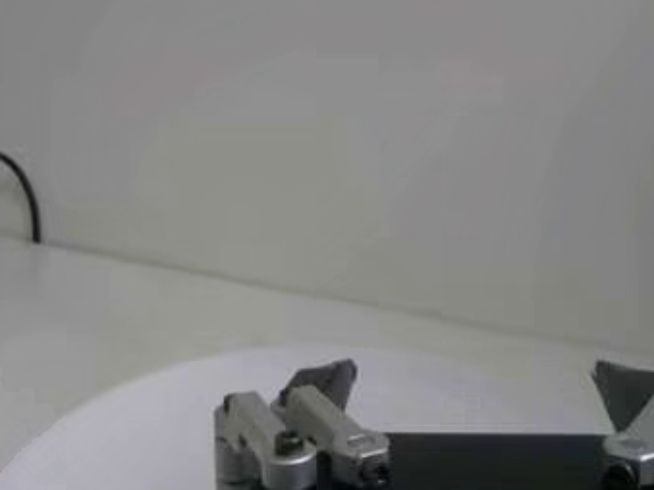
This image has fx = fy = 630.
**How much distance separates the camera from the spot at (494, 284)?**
569 mm

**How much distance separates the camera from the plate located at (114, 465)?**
330 mm

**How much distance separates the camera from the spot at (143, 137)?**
624 mm

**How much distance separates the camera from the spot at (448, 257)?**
574 mm

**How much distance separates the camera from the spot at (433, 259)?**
579 mm

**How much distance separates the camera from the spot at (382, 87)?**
552 mm

